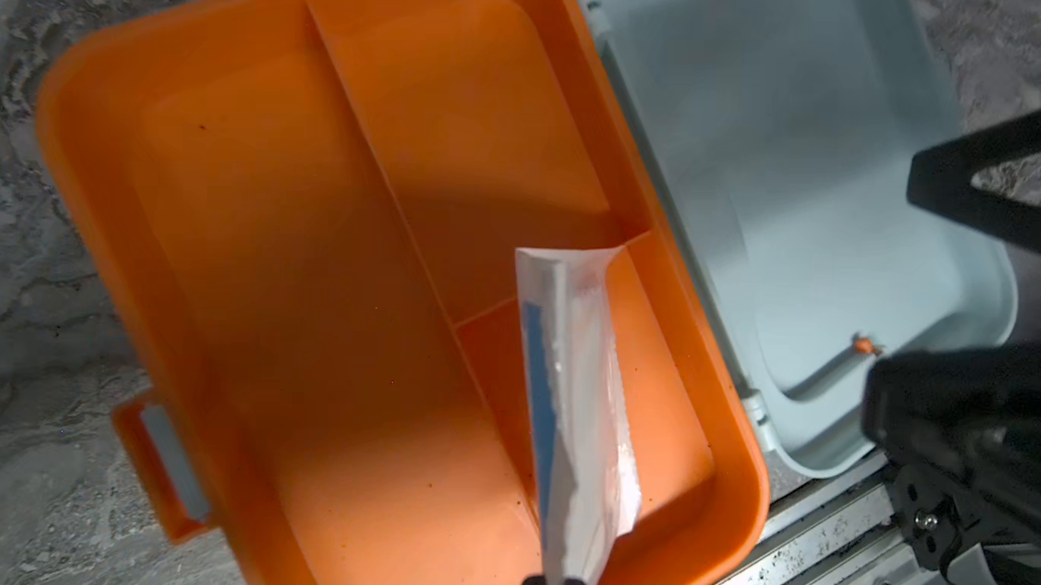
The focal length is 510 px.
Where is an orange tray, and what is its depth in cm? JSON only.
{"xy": [315, 142], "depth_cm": 17.2}
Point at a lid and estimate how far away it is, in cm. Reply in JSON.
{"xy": [780, 82], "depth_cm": 22.9}
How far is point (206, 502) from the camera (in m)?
0.141
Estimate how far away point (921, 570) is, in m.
0.340
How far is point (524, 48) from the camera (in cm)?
18.8
